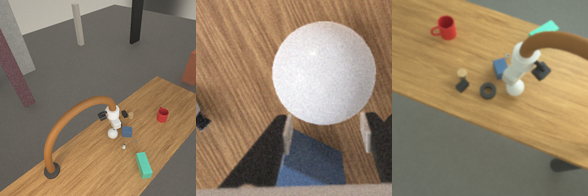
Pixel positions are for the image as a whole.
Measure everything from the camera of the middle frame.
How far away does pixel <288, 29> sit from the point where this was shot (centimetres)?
Looks like 22.4 cm.

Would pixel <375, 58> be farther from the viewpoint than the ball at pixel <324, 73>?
Yes.

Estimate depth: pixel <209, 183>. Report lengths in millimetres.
It's about 278 mm away.

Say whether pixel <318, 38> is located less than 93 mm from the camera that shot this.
No.

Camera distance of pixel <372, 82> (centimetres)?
Around 18.3 cm.

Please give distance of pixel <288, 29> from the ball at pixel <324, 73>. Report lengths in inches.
~2.8 in

